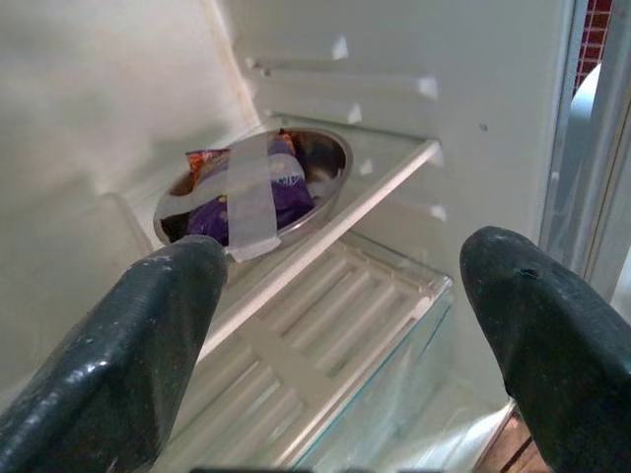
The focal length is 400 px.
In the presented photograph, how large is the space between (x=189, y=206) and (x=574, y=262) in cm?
32.3

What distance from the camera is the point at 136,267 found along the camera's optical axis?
0.074 metres

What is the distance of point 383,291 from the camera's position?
1.477 ft

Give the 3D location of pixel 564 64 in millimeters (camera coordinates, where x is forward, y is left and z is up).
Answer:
(246, -152, 105)

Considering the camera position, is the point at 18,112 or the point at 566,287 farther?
the point at 18,112

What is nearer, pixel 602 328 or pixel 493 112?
pixel 602 328

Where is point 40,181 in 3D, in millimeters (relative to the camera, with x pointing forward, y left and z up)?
(382, 263, 51)

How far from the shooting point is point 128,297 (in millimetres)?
65

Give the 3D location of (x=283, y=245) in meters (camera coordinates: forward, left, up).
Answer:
(0.276, 0.023, -0.007)

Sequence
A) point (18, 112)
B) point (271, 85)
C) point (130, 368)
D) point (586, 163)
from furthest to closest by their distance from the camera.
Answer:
point (271, 85)
point (18, 112)
point (586, 163)
point (130, 368)

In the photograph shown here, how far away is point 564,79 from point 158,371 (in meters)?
0.286

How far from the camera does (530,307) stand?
72 millimetres

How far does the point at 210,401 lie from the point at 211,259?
36.0 centimetres

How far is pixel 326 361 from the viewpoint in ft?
1.323

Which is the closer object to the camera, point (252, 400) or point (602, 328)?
point (602, 328)

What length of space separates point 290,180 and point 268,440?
23.4 cm

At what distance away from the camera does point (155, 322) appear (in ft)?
0.212

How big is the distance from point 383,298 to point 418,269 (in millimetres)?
64

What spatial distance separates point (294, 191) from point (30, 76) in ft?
0.864

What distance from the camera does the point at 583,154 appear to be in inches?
10.89

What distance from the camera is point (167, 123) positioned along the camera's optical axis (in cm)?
44.7

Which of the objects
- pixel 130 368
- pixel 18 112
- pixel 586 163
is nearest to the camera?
pixel 130 368

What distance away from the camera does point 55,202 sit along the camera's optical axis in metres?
0.393
